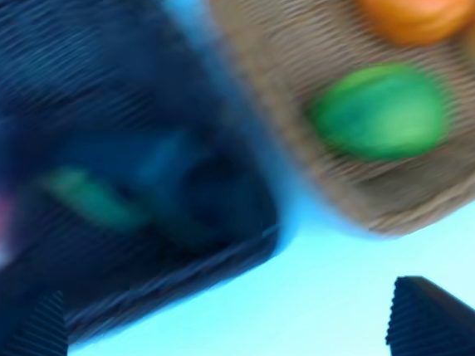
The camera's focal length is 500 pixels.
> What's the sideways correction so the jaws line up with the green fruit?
3.5 inches to the right
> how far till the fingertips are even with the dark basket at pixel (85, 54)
Roughly 9.6 inches
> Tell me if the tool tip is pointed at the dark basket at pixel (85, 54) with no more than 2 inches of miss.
No
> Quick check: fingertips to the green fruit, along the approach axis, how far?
Roughly 7.5 inches
